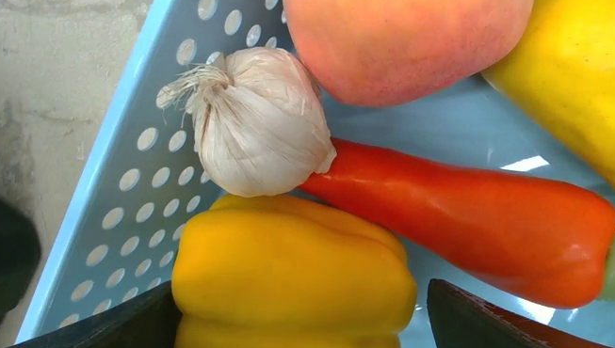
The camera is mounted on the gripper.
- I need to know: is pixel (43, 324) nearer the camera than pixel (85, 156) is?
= yes
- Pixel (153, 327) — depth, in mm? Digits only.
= 114
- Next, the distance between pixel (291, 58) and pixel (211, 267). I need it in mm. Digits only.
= 66
